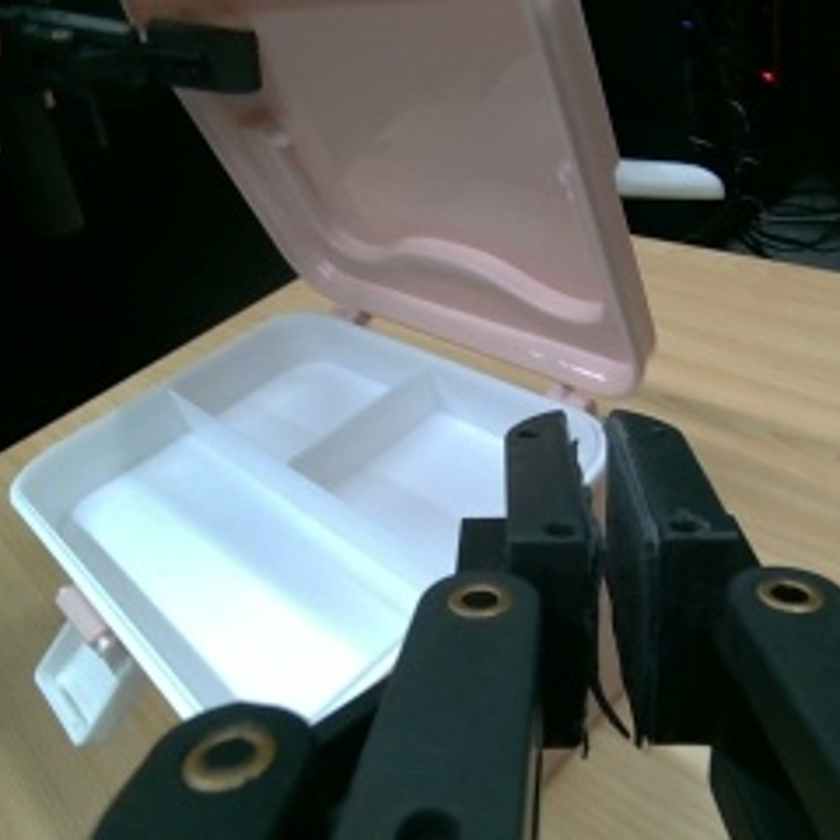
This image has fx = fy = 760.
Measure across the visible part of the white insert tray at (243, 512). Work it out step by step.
True size ≈ 15.9 cm
Edge pixels: (112, 634), (484, 379)
Size in pixels = √((484 − 112)² + (634 − 379)²) = 451 px
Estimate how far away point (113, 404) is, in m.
0.624
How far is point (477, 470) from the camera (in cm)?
29.8
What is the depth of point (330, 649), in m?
0.245
